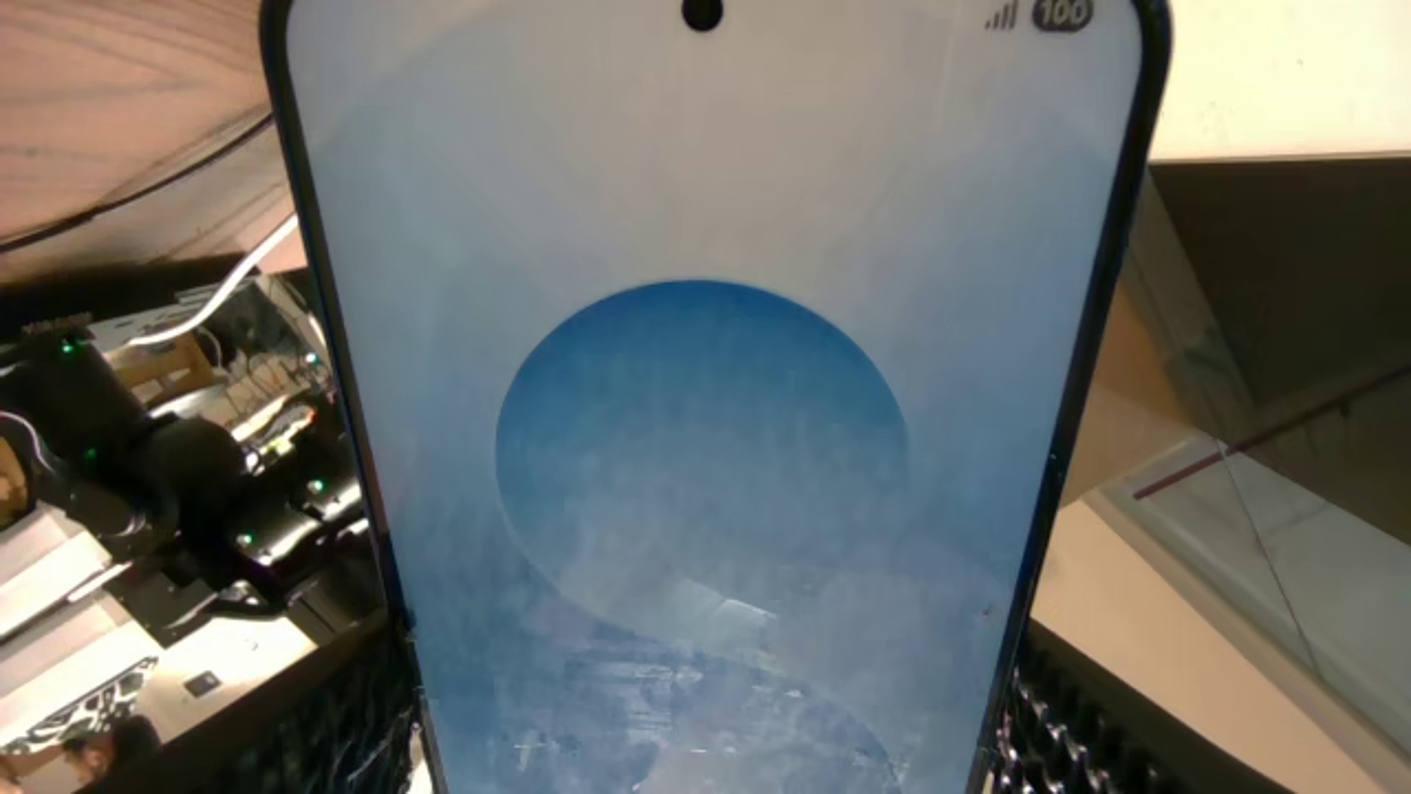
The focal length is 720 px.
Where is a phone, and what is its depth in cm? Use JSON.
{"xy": [717, 232], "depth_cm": 6.6}
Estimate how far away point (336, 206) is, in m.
0.066
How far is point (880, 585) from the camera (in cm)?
8.1
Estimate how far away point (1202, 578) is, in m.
2.119
